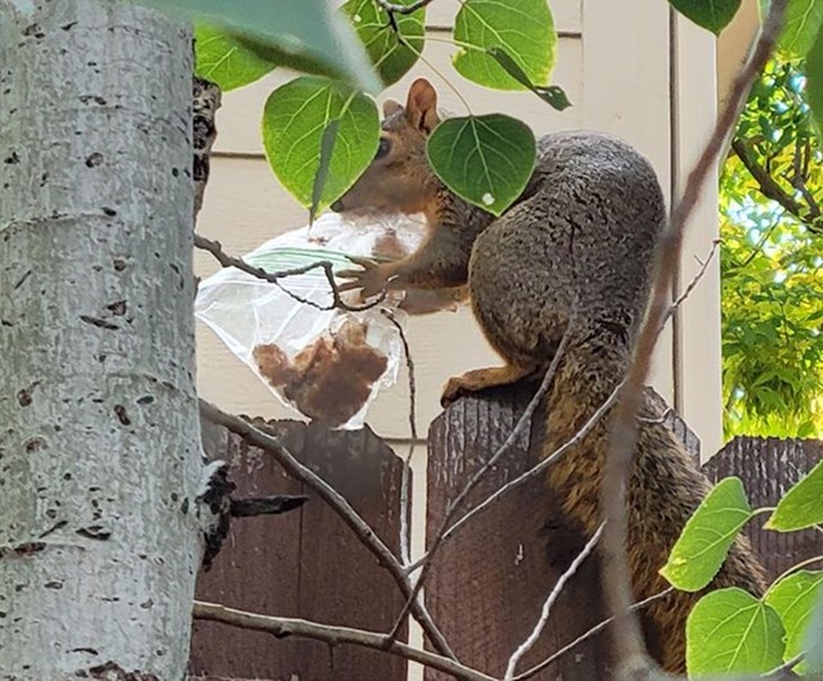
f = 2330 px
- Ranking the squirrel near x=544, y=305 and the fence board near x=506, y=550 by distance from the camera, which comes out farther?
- The squirrel.
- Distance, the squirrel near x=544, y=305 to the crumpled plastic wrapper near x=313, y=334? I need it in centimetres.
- 14.2 centimeters.
